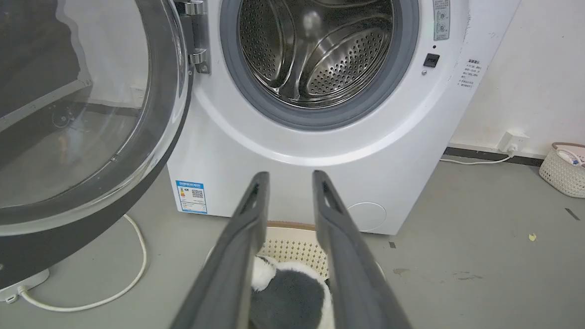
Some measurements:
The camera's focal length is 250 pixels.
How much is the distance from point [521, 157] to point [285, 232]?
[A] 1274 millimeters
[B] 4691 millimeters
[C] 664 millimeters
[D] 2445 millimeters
A

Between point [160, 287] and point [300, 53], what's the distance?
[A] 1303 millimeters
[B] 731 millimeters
B

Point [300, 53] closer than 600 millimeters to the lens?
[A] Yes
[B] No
B

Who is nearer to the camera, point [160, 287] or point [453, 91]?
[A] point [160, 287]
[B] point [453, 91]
B

